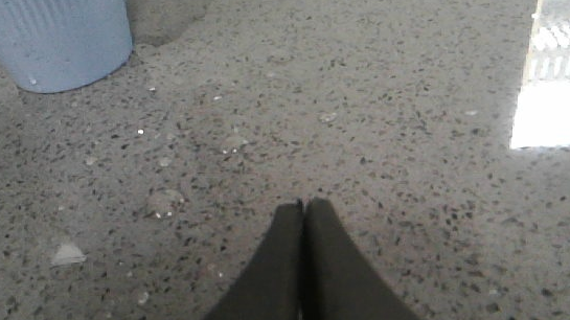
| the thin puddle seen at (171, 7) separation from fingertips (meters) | 0.21 |
